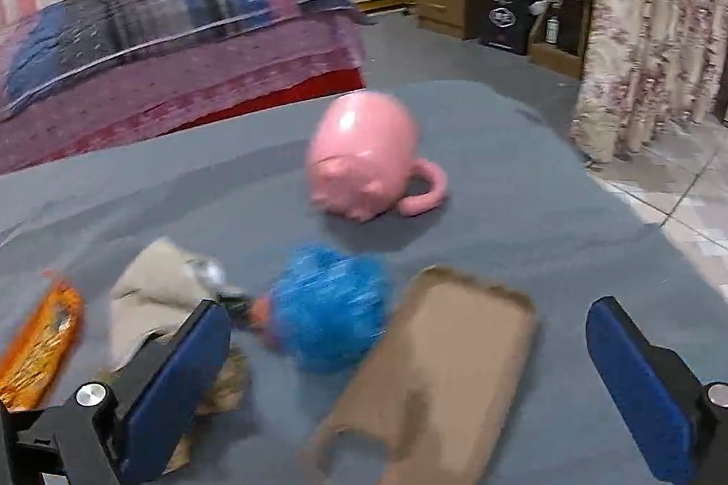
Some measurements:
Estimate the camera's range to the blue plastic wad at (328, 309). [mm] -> 185
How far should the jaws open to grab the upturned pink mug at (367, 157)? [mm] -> 83
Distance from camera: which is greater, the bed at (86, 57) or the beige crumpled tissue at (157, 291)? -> bed
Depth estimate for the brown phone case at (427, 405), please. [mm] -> 196
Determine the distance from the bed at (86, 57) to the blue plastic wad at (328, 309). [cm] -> 106.7
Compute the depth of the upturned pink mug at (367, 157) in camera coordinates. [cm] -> 28.8
